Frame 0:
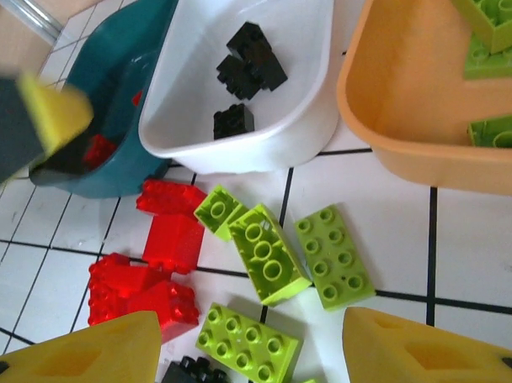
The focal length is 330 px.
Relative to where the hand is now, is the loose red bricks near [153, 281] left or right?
left
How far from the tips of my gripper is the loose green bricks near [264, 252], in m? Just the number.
0.137
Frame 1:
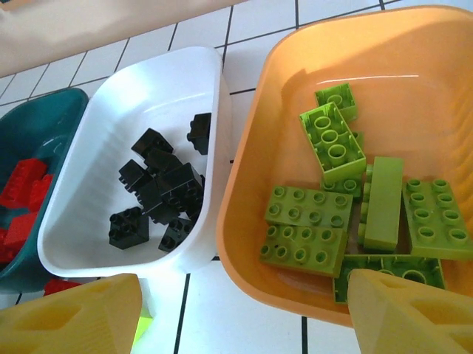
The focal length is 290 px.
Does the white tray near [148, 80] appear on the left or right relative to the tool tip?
left
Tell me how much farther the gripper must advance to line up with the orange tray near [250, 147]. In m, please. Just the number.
0.148
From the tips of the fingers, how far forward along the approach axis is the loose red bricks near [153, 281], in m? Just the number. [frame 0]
0.140
